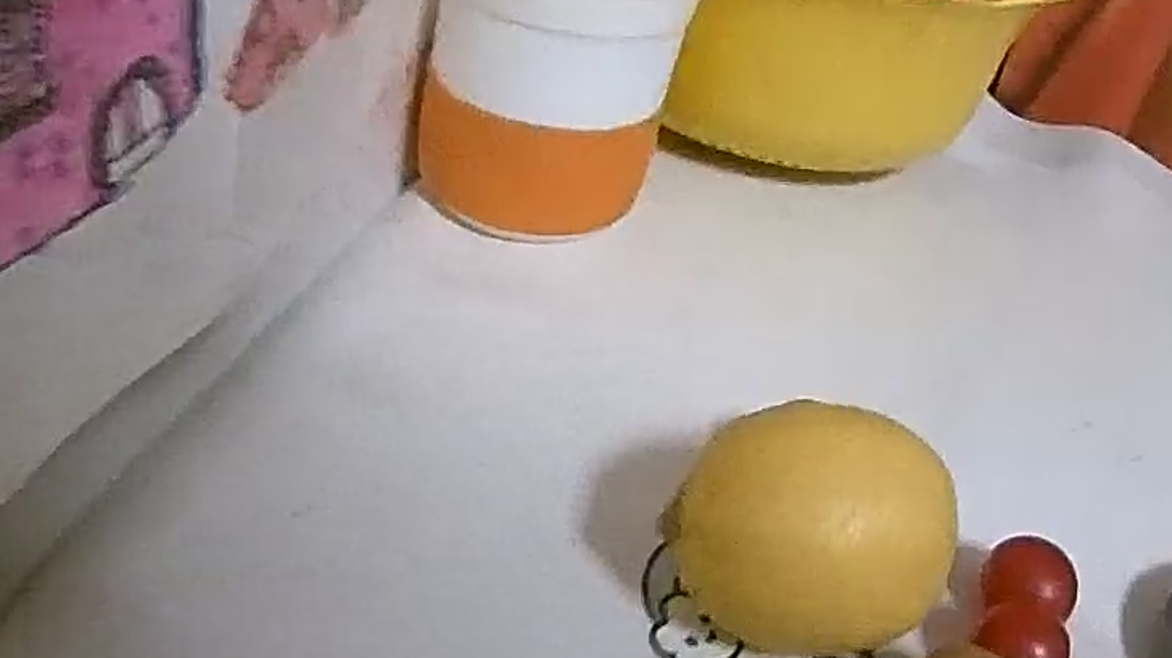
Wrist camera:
Measuring how far the lemon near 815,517 is from the orange-and-white jar, with the tape's end hooked on the lemon, which way does the tape run across the photo: right or left?
(A) right
(B) left
-> B
Suppose a detector swapped the horizontal pixel positions of the lemon and the orange-and-white jar, with x growing rightward. Would the x-value it gives the lemon be too large or too small?
(A) too large
(B) too small
-> B
Were the yellow bowl near 805,66 exchanged with an item placed at the very middle of the picture, in which direction, right or left, would the item be carried?
(A) left
(B) right
-> B
Would someone who claims the yellow bowl near 805,66 lies left of the image centre be mistaken?
(A) yes
(B) no
-> A
